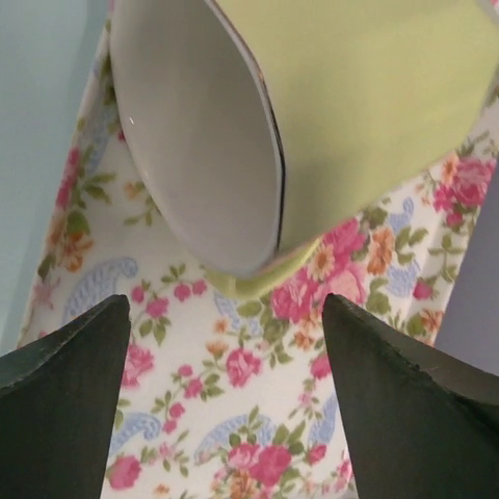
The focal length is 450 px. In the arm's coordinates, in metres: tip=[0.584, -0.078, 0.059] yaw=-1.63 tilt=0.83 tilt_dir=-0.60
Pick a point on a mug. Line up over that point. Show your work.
Mug: pixel (295, 101)
Going straight down, the gripper lands at: (182, 279)
Offset right in the picture ≈ -0.008 m, after correcting for the viewing angle (in raw pixels, the point is right of the landing spot)
Offset up in the picture ≈ 0.059 m
Picture right, in the arm's axes = (cos(yaw), sin(yaw)) = (cos(-1.63), sin(-1.63)) = (-0.059, -0.998)
Picture up, in the arm's axes = (-sin(yaw), cos(yaw)) = (0.998, -0.059)
Move = offset right · picture right + offset up · picture up = -0.008 · (-0.059, -0.998) + 0.059 · (0.998, -0.059) = (0.059, 0.005) m
Goal = tip + move = (0.584, -0.078) + (0.059, 0.005) = (0.643, -0.073) m
Distance to move = √(0.059² + 0.005²) = 0.059 m
Lined up before moving (within 0.02 m)? 0.059 ≥ 0.02, so no
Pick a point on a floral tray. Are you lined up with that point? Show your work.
Floral tray: pixel (228, 431)
Going straight down, the gripper lands at: (182, 279)
Offset right in the picture ≈ 0.023 m
Offset up in the picture ≈ -0.078 m
Picture right, in the arm's axes = (cos(yaw), sin(yaw)) = (cos(-1.63), sin(-1.63)) = (-0.059, -0.998)
Picture up, in the arm's axes = (-sin(yaw), cos(yaw)) = (0.998, -0.059)
Move = offset right · picture right + offset up · picture up = 0.023 · (-0.059, -0.998) + (-0.078) · (0.998, -0.059) = (-0.079, -0.018) m
Goal = tip + move = (0.584, -0.078) + (-0.079, -0.018) = (0.505, -0.096) m
Distance to move = √((-0.079)² + (-0.018)²) = 0.081 m
Lined up (within 0.02 m)? 0.081 ≥ 0.02, so no
